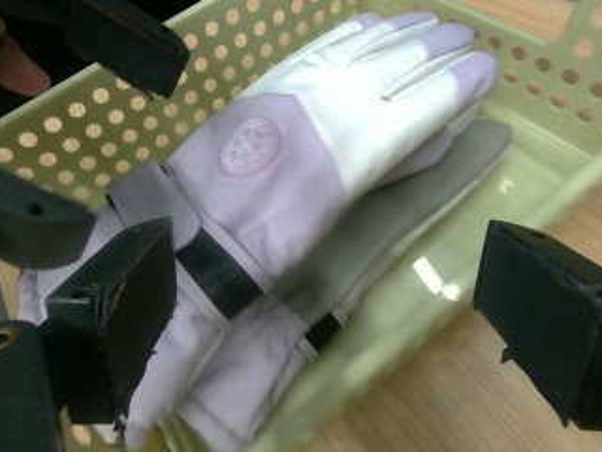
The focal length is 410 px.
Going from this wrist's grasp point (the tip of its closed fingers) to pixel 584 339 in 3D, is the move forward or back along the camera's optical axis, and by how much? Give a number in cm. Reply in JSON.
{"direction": "back", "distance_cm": 4.5}

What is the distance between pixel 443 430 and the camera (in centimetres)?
17.1

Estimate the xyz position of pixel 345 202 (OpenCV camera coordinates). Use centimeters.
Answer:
(1.7, -0.9, 15.8)

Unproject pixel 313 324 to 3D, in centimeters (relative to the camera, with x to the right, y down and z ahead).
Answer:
(0.5, 4.4, 18.3)

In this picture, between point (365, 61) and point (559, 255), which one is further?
point (365, 61)

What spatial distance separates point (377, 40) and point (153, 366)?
0.18 metres

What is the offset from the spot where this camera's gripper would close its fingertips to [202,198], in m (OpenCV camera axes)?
(-0.046, -0.018, 0.057)

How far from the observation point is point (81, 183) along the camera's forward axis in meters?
0.24

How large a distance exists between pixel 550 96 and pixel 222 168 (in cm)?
18.3

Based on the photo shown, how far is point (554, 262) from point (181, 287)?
11.2cm

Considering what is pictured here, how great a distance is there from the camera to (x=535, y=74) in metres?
0.23

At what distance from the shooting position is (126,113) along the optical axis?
9.19 inches

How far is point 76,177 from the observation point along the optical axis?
0.777ft

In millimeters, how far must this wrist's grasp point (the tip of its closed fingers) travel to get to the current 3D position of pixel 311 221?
43

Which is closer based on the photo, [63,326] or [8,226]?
[63,326]

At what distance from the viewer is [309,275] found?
19.1 centimetres

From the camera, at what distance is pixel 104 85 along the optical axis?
0.708 ft

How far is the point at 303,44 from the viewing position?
0.941 feet

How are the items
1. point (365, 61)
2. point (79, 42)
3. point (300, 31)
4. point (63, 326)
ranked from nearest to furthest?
1. point (63, 326)
2. point (79, 42)
3. point (365, 61)
4. point (300, 31)

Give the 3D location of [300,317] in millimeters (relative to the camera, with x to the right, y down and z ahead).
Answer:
(-1, 41, 183)

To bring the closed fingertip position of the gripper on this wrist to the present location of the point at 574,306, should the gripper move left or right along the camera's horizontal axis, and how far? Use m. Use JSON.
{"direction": "right", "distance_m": 0.041}

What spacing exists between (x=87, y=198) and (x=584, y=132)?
288 millimetres

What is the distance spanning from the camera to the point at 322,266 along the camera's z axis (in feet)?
0.63

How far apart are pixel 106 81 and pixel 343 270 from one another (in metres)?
0.16

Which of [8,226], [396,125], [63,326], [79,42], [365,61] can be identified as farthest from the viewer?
[365,61]

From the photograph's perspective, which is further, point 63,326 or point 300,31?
point 300,31

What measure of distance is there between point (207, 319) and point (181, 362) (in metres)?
0.02
